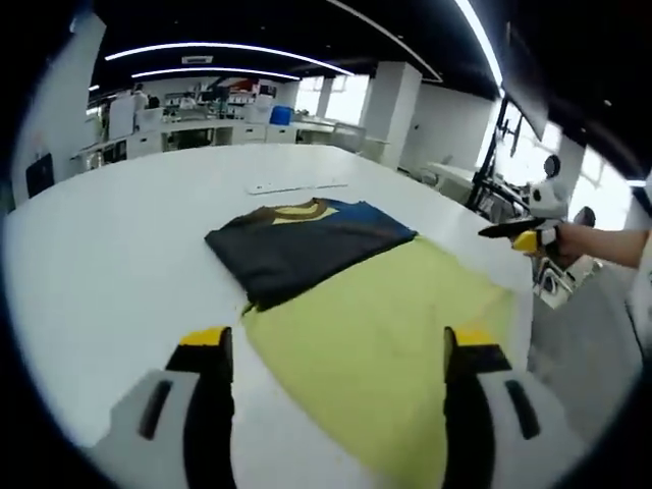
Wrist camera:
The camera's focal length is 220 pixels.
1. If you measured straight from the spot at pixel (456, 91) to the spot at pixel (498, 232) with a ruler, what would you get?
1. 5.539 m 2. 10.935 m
1.
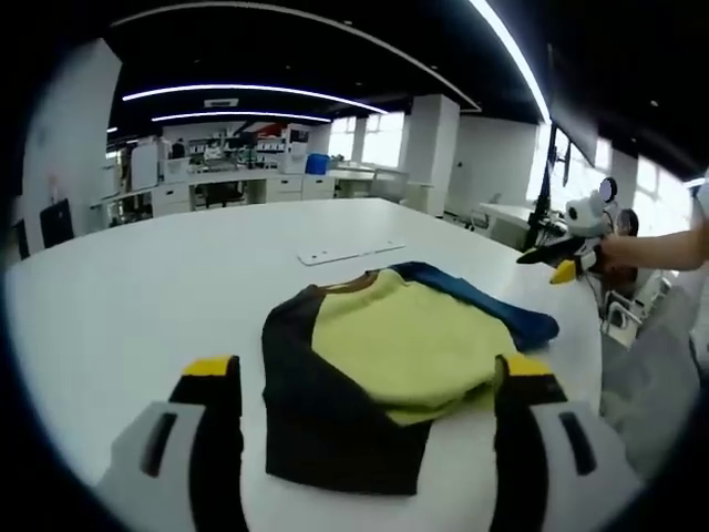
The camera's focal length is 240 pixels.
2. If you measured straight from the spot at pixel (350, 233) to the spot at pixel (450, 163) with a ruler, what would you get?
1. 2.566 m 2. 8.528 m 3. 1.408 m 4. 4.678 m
4.
